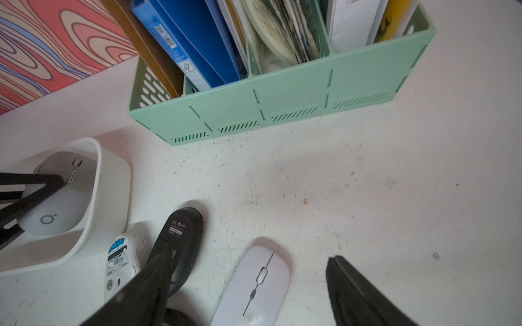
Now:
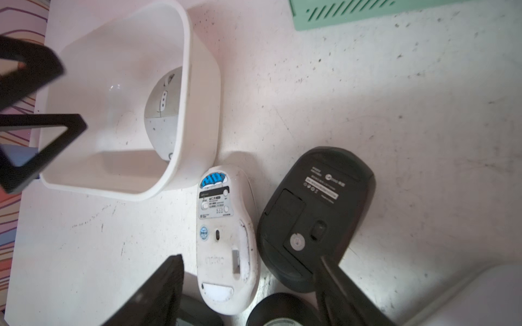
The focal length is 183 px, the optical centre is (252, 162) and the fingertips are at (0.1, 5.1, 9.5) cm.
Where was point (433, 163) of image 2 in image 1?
[232, 206]
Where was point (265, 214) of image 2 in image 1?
[149, 257]
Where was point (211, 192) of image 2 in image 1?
[115, 253]
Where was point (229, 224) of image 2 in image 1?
[125, 270]
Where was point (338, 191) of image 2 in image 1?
[182, 230]
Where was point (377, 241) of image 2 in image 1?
[214, 256]
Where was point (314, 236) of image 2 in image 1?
[171, 258]
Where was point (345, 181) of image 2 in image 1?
[185, 223]
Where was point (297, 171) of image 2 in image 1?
[166, 225]
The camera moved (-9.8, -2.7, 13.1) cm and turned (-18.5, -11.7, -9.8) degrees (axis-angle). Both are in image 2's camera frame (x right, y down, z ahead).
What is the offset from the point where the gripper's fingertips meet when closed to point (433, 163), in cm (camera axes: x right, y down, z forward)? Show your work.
Match in image 1: (232, 206)
Lens distortion: small
With the camera's turn undone = (232, 206) rotated by (18.5, 11.7, 9.8) degrees = (268, 145)
Disparity in x = 268 - 433 = -165 px
Pixels from centre = 268 - 252 = 16 px
Depth = (focal length · move right - pixels from centre · move ahead) / disparity = (183 · (-9.8) - 16 · 13.1) / (-165) = (-1793.4 - 209.6) / (-165) = -2003 / (-165) = 12.1 cm
Right of the camera = (x - centre x) · depth / focal length = (433 - 252) · 12.1 / 183 = 12.0 cm
Down from the camera = (y - centre y) · depth / focal length = (163 - 162) · 12.1 / 183 = 0.1 cm
From the fingertips = (right, down, depth) - fingertips = (12.0, 0.1, 12.1) - (0.1, 5.1, 9.5) = (11.9, -5.0, 2.6) cm
Between the fingers? no
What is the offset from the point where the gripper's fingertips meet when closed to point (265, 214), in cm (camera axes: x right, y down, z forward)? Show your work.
Match in image 1: (149, 257)
Lens distortion: small
With the camera's turn undone = (149, 257) rotated by (18.5, 11.7, 9.8) degrees = (193, 174)
Disparity in x = 193 - 265 = -72 px
Pixels from centre = 193 - 252 = -59 px
Depth = (focal length · move right - pixels from centre · move ahead) / disparity = (183 · (-9.8) - (-59) · 13.1) / (-72) = (-1793.4 - (-772.9)) / (-72) = -1020.5 / (-72) = 14.2 cm
Right of the camera ≈ 1.0 cm
Down from the camera ≈ 3.8 cm
From the fingertips = (right, down, depth) - fingertips = (1.0, 3.8, 14.2) - (0.1, 5.1, 9.5) = (0.9, -1.3, 4.7) cm
Between the fingers? no
